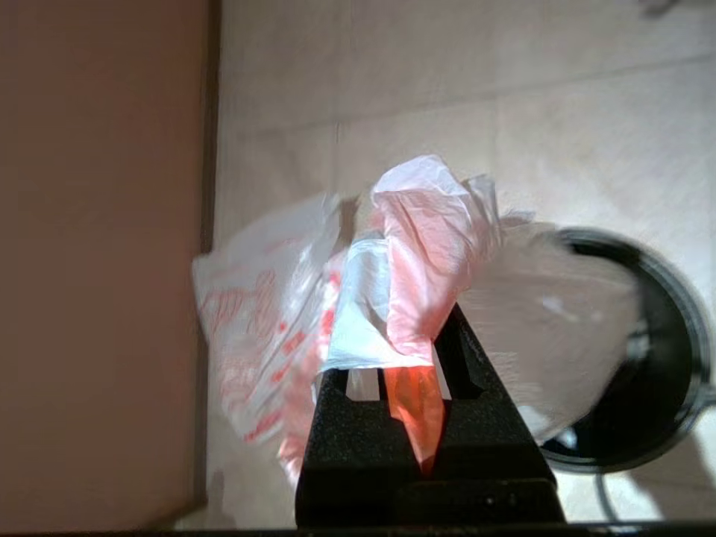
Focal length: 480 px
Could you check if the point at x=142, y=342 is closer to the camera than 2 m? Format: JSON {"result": true}
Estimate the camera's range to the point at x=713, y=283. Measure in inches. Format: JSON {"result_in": 26.0}
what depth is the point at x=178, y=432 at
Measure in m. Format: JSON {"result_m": 1.006}
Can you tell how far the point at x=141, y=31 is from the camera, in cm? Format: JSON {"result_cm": 88.5}
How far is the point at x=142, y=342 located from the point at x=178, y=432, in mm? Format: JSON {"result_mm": 219}
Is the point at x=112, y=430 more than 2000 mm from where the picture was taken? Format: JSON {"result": false}
